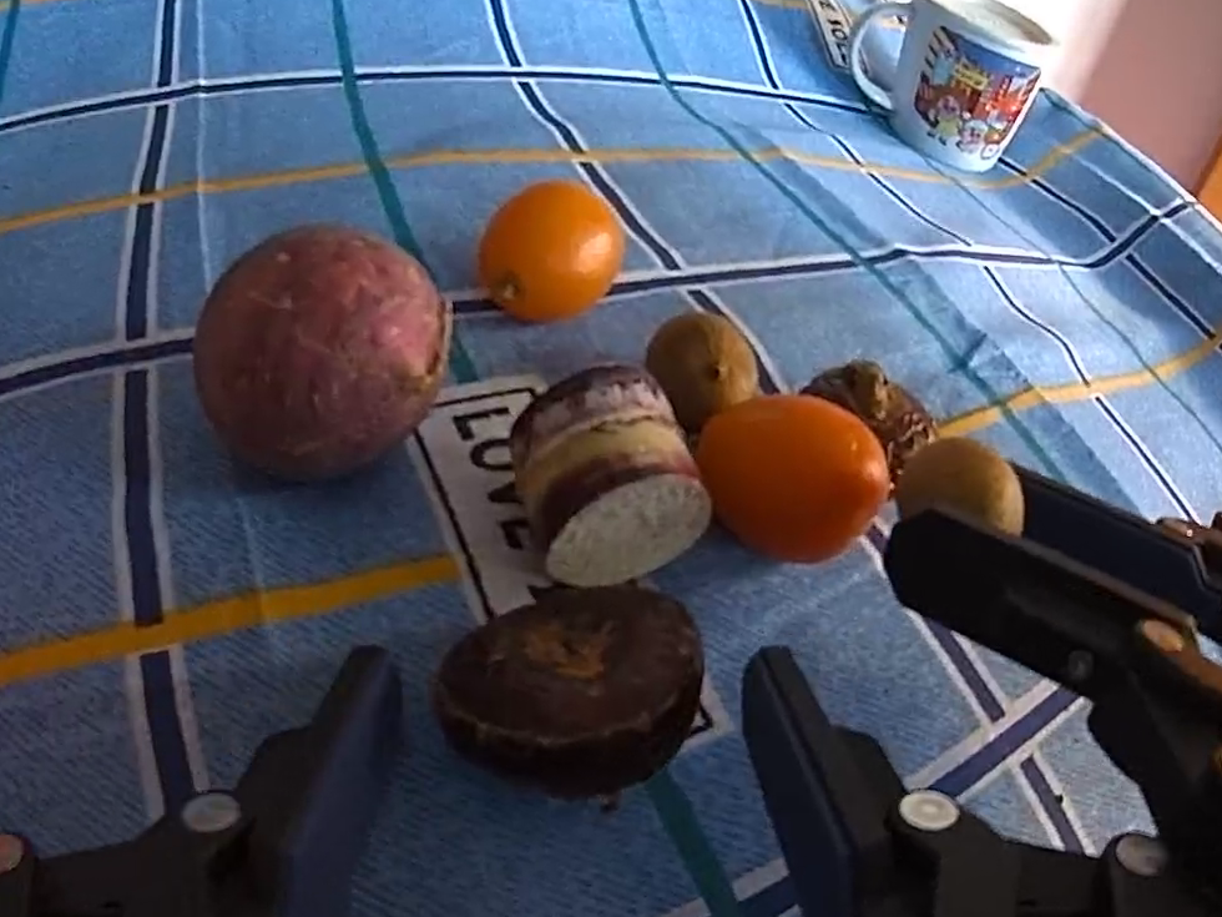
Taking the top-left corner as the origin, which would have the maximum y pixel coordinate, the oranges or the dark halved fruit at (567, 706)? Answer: The dark halved fruit.
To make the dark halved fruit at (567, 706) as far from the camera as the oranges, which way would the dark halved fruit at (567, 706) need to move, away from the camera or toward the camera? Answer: Away from the camera.
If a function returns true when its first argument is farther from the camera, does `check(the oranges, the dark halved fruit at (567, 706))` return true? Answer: Yes.
